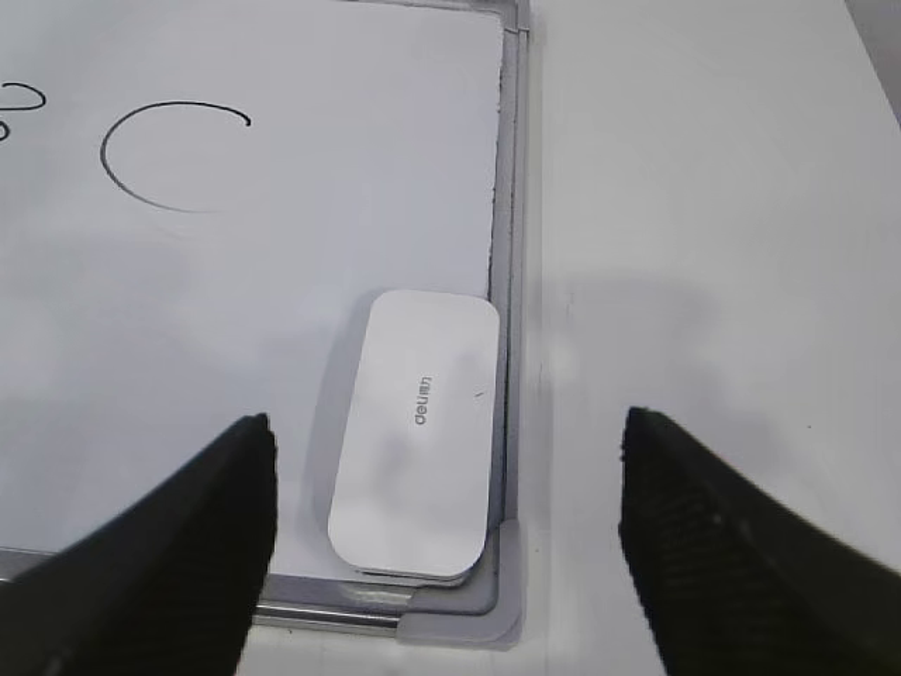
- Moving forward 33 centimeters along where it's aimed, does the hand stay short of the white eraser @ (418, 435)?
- no
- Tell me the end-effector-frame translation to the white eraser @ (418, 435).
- left 0.9 centimeters; down 9.0 centimeters; forward 13.7 centimeters
